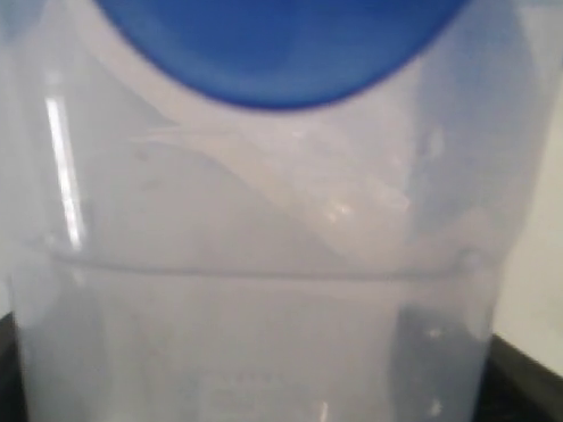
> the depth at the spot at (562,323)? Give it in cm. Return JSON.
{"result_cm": 34.1}
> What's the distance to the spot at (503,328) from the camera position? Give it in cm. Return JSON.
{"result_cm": 40.3}
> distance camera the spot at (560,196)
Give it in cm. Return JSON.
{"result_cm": 23.5}
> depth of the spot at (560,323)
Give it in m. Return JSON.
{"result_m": 0.344}
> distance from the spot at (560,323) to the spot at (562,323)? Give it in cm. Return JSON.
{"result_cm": 0.2}
